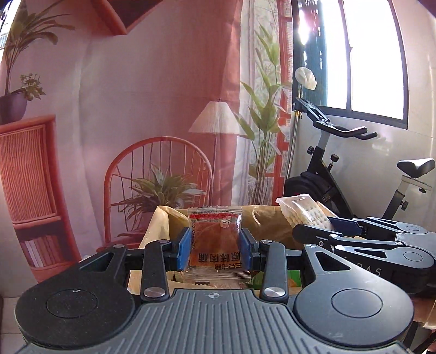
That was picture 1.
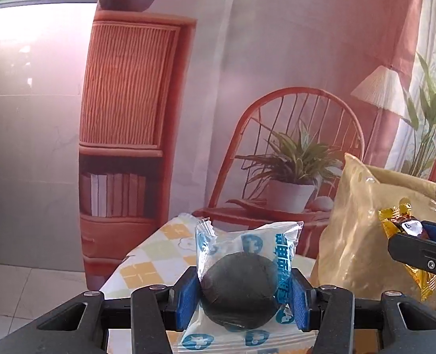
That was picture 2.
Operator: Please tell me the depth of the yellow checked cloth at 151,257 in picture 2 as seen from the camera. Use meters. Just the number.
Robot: 0.458
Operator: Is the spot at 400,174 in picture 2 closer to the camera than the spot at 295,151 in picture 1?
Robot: Yes.
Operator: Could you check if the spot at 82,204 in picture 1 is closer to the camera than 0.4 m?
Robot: No.
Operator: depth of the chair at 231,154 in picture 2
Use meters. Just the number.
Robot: 0.692
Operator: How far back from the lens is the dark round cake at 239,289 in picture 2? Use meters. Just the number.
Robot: 0.134
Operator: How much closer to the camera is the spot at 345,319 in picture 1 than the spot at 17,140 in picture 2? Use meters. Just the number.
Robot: 0.800
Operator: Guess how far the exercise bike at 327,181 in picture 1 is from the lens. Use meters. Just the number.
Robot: 1.121
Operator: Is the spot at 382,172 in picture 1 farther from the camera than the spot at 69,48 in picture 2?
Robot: Yes.
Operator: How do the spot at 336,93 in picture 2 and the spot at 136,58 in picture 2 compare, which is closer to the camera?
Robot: spot at 136,58 in picture 2
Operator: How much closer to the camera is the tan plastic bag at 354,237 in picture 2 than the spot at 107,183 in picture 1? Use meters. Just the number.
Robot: 0.301
